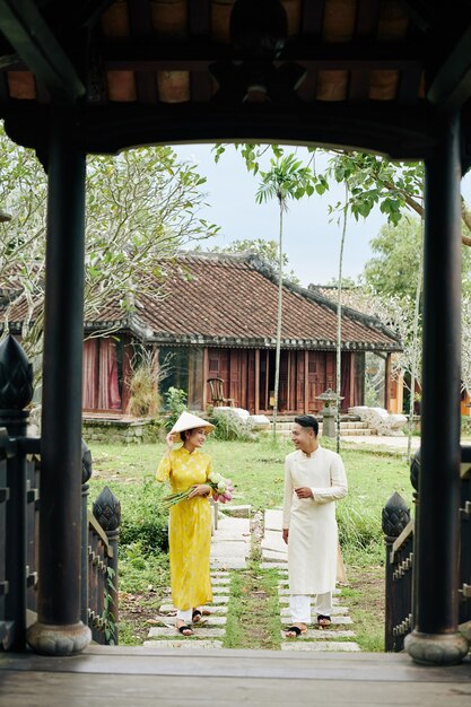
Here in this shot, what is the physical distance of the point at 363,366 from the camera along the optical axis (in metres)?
26.0

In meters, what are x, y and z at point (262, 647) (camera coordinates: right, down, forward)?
(0.19, 2.08, 5.81)

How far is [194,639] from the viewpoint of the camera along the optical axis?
5922 millimetres

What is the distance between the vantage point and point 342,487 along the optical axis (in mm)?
5770

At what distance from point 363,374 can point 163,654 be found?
2305cm

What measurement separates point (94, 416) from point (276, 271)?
10.00 m

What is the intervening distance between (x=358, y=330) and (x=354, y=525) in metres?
16.8

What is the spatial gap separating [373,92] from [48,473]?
6.97 ft

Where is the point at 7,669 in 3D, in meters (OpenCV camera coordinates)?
(-0.86, 1.19, 3.11)

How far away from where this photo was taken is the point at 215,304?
24719 millimetres

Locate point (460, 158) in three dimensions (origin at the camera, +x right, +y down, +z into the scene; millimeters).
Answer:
(949, -823, 3473)

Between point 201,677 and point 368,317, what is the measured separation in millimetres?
23776

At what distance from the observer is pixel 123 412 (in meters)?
20.8

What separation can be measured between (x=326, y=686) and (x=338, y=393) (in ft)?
54.3

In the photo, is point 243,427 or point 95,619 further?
point 243,427

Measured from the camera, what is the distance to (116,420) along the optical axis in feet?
63.3

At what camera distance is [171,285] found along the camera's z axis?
977 inches

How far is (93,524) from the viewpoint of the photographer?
4488mm

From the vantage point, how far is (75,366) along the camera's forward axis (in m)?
3.42

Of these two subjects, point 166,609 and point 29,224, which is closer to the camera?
point 166,609

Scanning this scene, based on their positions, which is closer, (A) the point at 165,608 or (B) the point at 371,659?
(B) the point at 371,659

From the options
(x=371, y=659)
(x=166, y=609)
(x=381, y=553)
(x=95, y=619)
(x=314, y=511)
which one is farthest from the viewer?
(x=381, y=553)

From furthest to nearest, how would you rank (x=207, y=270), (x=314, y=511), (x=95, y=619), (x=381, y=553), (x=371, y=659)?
(x=207, y=270), (x=381, y=553), (x=314, y=511), (x=95, y=619), (x=371, y=659)
